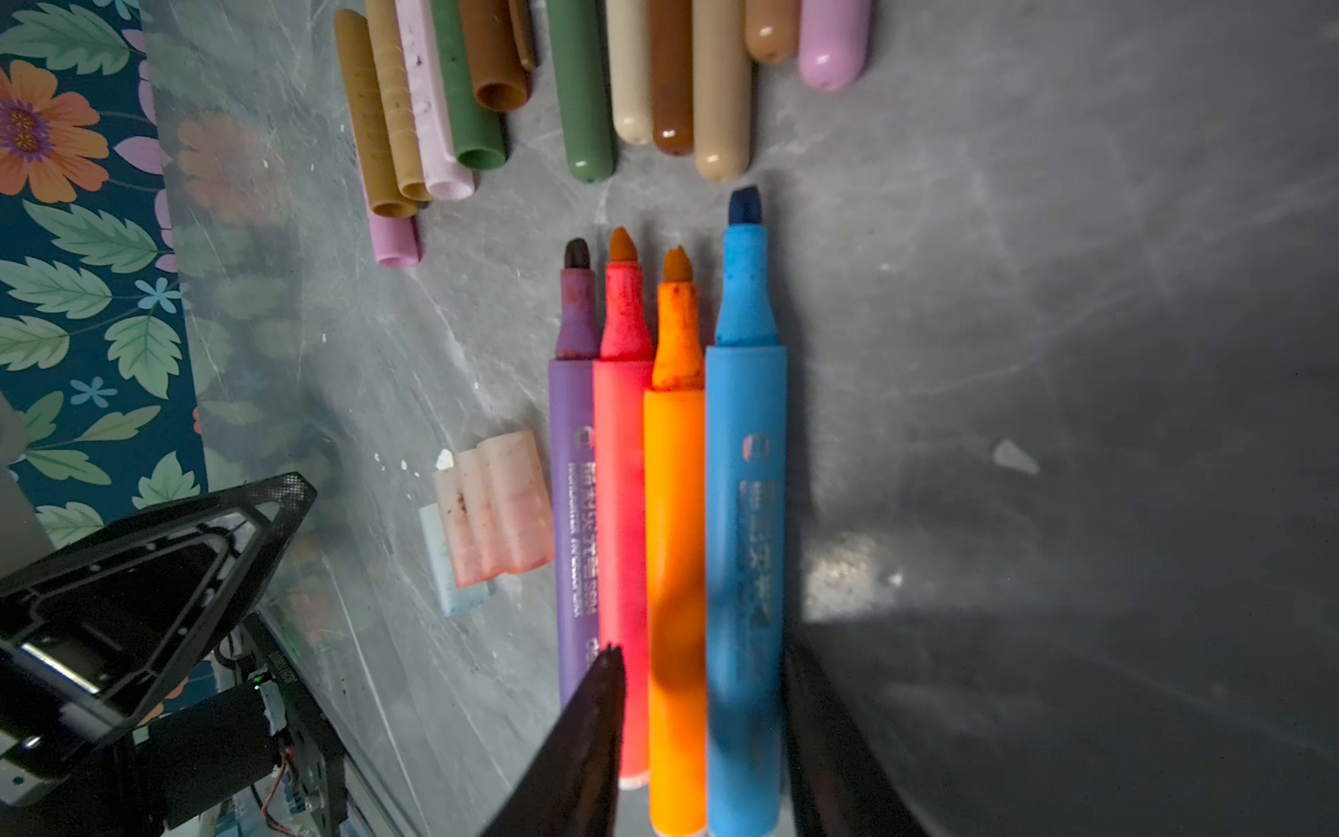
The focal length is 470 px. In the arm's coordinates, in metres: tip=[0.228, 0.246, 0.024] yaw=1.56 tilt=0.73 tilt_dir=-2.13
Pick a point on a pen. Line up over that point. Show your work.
Pen: pixel (625, 347)
Going straight down, the gripper lands at: (693, 671)
Gap right in the picture ≈ -0.018 m
Gap up in the picture ≈ 0.061 m
Picture right, in the arm's axes = (cos(yaw), sin(yaw)) = (cos(1.56), sin(1.56)) = (0.011, 1.000)
Picture up, in the arm's axes = (-sin(yaw), cos(yaw)) = (-1.000, 0.011)
Move = gap right × picture right + gap up × picture up = -0.018 × (0.011, 1.000) + 0.061 × (-1.000, 0.011) = (-0.061, -0.017) m
Goal = tip + move = (0.228, 0.246) + (-0.061, -0.017) = (0.167, 0.229) m
Length of the move = √((-0.061)² + (-0.017)²) = 0.063 m
Lined up before moving (within 0.02 m)? 0.063 ≥ 0.02, so no
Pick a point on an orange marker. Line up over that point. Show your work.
Orange marker: pixel (676, 402)
Going straight down, the gripper lands at: (693, 671)
Gap right in the picture ≈ -0.003 m
Gap up in the picture ≈ 0.051 m
Picture right, in the arm's axes = (cos(yaw), sin(yaw)) = (cos(1.56), sin(1.56)) = (0.011, 1.000)
Picture up, in the arm's axes = (-sin(yaw), cos(yaw)) = (-1.000, 0.011)
Move = gap right × picture right + gap up × picture up = -0.003 × (0.011, 1.000) + 0.051 × (-1.000, 0.011) = (-0.051, -0.002) m
Goal = tip + move = (0.228, 0.246) + (-0.051, -0.002) = (0.177, 0.244) m
Length of the move = √((-0.051)² + (-0.002)²) = 0.051 m
Lined up before moving (within 0.02 m)? 0.051 ≥ 0.02, so no
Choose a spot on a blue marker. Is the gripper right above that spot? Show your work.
Blue marker: pixel (746, 358)
Going straight down, the gripper lands at: (693, 671)
Gap right in the picture ≈ 0.011 m
Gap up in the picture ≈ 0.059 m
Picture right, in the arm's axes = (cos(yaw), sin(yaw)) = (cos(1.56), sin(1.56)) = (0.011, 1.000)
Picture up, in the arm's axes = (-sin(yaw), cos(yaw)) = (-1.000, 0.011)
Move = gap right × picture right + gap up × picture up = 0.011 × (0.011, 1.000) + 0.059 × (-1.000, 0.011) = (-0.059, 0.012) m
Goal = tip + move = (0.228, 0.246) + (-0.059, 0.012) = (0.169, 0.258) m
Length of the move = √((-0.059)² + 0.012²) = 0.060 m
Lined up (within 0.02 m)? 0.060 ≥ 0.02, so no
